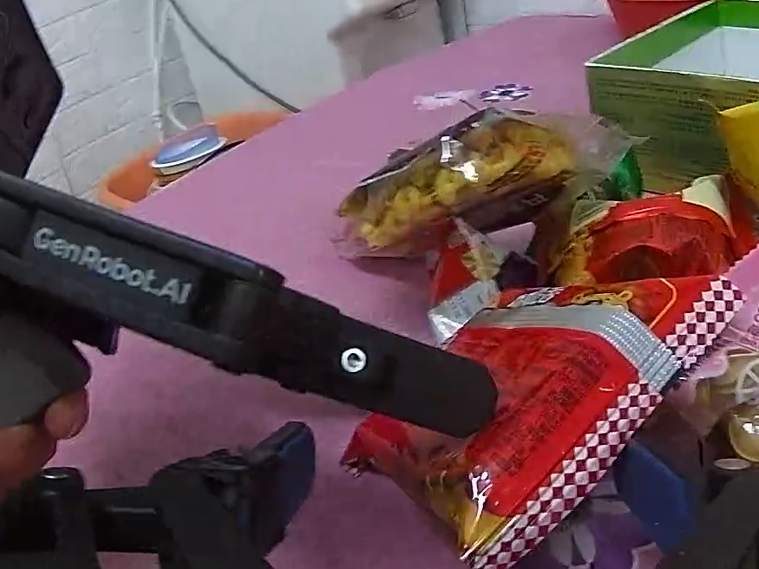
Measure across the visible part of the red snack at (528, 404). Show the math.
Actual size ≈ 8.1 cm
Edge pixels: (427, 506), (654, 279)
Size in the image = √((654 - 427)² + (506 - 279)²) = 321 px
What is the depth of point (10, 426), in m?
0.13
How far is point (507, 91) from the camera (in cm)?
53.7
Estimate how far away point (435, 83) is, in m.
0.60
